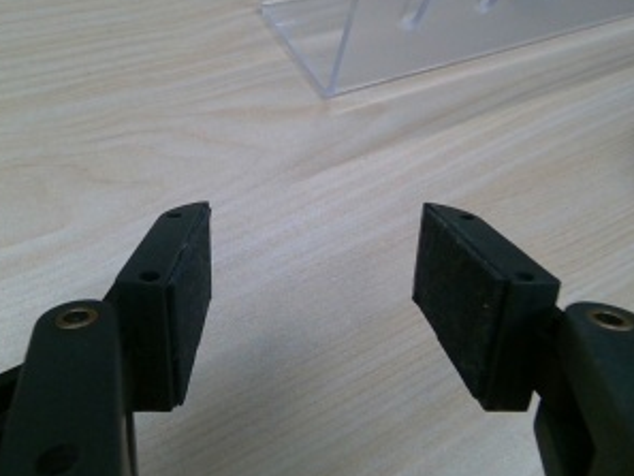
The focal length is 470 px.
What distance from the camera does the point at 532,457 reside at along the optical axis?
0.131 meters

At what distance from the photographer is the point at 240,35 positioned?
20.3cm

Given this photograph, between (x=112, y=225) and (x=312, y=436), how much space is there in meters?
0.087

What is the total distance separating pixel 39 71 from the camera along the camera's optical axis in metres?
0.170

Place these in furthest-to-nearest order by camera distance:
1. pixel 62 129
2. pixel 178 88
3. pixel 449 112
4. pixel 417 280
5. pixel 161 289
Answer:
pixel 449 112 > pixel 178 88 > pixel 62 129 > pixel 417 280 > pixel 161 289

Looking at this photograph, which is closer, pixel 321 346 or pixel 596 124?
pixel 321 346

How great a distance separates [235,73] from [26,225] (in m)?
0.100

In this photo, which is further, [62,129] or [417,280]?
[62,129]

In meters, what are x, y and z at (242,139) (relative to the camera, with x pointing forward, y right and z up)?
(0.171, -0.028, 0.037)

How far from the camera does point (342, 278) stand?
14.8 centimetres

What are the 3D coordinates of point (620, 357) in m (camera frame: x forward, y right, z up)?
(0.064, 0.040, -0.016)

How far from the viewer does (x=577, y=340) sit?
0.070 metres

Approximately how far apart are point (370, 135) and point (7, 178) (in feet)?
0.427

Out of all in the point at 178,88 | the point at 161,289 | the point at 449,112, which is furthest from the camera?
the point at 449,112

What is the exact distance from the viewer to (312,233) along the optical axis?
0.509 feet

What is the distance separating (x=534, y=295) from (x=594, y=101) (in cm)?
19.0

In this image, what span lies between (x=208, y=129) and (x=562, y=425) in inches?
5.66

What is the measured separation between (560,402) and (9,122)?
0.179 meters

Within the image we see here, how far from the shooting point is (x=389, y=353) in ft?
0.453

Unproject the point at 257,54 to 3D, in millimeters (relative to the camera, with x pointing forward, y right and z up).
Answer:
(198, -26, 79)

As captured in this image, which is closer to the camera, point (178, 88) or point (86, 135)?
point (86, 135)

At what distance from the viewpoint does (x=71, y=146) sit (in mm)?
155

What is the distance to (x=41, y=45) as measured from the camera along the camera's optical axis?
0.580 feet
